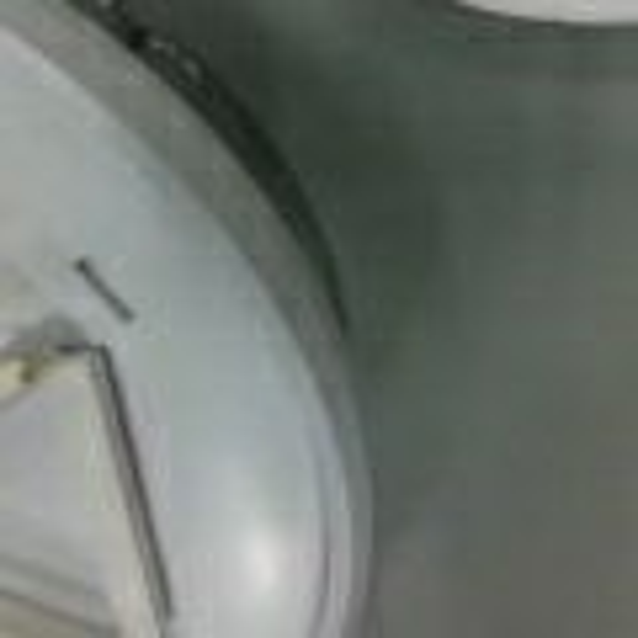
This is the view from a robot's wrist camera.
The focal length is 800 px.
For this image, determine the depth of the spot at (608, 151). Close to 9.1 in.
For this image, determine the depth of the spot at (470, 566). Close to 11.6 in.
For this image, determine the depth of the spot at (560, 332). Close to 10.1 in.
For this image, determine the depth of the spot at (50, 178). Close to 6.2 in.
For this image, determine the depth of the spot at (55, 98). Close to 5.7 in.
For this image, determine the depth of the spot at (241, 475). Close to 7.2 in.
